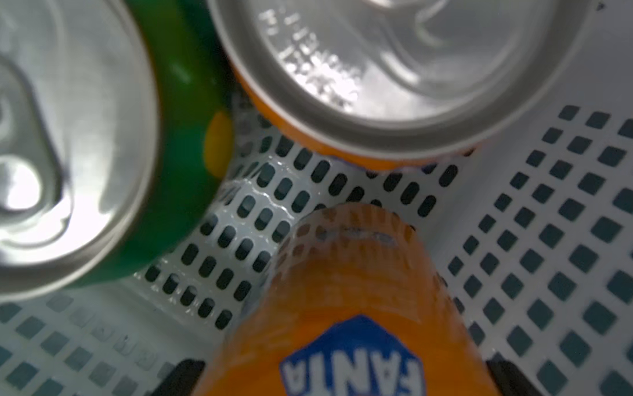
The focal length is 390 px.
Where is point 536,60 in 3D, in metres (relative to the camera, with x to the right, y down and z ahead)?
(0.032, -0.018, 0.053)

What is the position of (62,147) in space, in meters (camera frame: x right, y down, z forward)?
(-0.037, -0.007, 0.059)

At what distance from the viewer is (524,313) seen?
0.130 meters

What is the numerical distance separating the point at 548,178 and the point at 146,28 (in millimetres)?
139

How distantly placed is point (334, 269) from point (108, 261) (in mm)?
42

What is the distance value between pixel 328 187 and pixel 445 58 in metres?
0.123

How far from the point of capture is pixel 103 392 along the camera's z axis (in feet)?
0.456

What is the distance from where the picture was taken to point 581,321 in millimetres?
111

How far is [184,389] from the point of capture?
7.8 centimetres

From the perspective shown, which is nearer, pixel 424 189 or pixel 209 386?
pixel 209 386

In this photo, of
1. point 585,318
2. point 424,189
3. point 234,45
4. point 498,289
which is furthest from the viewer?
point 424,189

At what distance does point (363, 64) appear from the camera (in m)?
0.054

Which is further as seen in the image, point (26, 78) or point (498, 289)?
point (498, 289)

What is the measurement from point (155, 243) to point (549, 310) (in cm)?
11.6

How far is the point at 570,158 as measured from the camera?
13.3cm

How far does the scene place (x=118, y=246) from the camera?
6.3 centimetres

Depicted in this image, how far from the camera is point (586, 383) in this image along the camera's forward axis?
0.104 m

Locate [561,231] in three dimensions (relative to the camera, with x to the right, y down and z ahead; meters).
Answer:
(0.082, 0.010, 0.127)

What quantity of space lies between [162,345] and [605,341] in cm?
15.5

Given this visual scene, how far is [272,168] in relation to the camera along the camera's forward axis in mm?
175

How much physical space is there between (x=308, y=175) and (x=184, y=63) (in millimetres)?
115

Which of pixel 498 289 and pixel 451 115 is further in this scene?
pixel 498 289

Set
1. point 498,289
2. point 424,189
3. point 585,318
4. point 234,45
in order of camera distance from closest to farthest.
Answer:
point 234,45 → point 585,318 → point 498,289 → point 424,189
